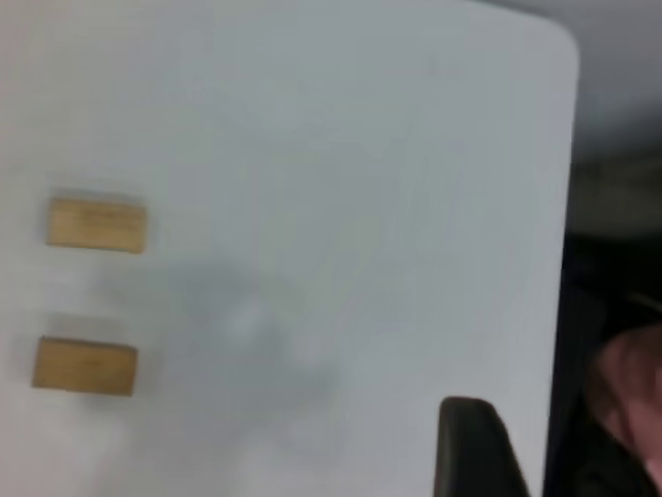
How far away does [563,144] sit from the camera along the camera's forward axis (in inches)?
26.10

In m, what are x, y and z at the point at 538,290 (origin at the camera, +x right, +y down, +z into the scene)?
(0.162, 0.033, 0.639)

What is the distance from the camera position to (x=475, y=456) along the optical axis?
0.104 metres

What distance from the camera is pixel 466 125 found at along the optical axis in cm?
63.7

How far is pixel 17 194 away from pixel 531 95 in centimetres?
40.3

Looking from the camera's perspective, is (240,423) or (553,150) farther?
(553,150)

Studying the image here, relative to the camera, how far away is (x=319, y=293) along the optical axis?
0.582 metres

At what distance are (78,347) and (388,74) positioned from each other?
0.309 metres

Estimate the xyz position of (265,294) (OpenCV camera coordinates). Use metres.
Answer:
(-0.047, 0.033, 0.569)

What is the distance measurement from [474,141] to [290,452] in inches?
10.93

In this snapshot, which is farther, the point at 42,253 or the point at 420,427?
the point at 420,427

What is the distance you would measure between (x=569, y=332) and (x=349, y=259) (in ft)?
1.012

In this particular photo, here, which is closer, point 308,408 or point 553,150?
point 308,408

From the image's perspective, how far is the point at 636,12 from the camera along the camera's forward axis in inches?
26.02

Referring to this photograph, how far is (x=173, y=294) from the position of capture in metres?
0.548

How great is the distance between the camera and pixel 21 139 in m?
0.528

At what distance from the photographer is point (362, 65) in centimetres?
61.5
